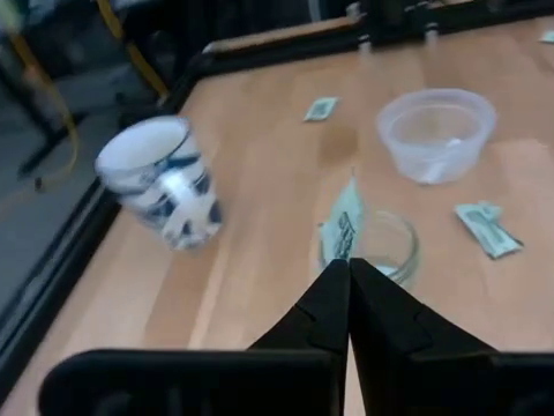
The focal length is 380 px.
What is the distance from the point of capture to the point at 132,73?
3222mm

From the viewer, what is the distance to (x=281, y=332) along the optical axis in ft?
0.212

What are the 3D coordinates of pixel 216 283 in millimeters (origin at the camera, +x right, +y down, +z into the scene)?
(-53, 67, 337)

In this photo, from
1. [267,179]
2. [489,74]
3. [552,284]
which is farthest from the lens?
[489,74]

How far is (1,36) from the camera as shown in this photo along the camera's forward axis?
1.952 meters

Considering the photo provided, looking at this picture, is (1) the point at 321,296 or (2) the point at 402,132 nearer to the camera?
(1) the point at 321,296

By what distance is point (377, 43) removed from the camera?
59.9 centimetres

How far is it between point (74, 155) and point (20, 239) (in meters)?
0.753

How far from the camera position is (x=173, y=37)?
1.985m

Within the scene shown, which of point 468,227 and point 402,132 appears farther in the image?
point 402,132

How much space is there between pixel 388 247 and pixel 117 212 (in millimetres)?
319

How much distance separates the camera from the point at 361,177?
1.262 ft

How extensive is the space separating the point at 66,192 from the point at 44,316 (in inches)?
84.76

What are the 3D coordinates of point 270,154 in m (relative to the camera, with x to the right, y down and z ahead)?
(-0.006, -0.065, 0.462)

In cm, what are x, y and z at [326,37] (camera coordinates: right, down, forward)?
(8.7, -29.9, 65.2)

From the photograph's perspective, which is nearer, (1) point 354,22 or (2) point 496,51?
(2) point 496,51

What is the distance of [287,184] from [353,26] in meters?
0.401

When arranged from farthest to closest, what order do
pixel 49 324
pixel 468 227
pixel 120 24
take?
1. pixel 120 24
2. pixel 49 324
3. pixel 468 227

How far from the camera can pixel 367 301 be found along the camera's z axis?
0.077m

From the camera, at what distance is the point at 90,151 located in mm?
2565

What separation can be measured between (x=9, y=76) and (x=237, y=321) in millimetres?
2904

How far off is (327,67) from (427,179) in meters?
0.328

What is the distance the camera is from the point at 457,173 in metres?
0.339
